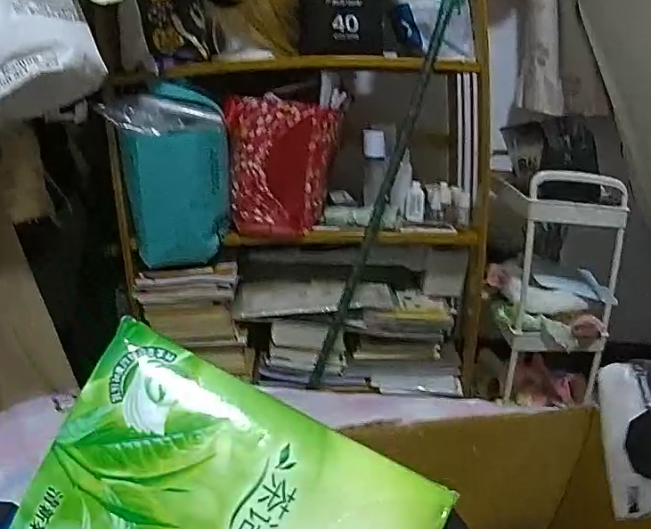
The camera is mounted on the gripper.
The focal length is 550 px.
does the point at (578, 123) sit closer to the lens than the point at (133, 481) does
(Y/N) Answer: N.
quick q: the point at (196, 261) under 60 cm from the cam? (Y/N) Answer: N.
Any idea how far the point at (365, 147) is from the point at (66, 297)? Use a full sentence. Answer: The actual distance between the point at (365, 147) and the point at (66, 297) is close to 66.2 cm.
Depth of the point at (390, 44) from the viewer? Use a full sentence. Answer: From the viewpoint of this photo, the point at (390, 44) is 98.5 cm away.
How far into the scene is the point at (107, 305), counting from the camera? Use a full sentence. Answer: Relative to the camera, the point at (107, 305) sits at a depth of 107.3 cm.
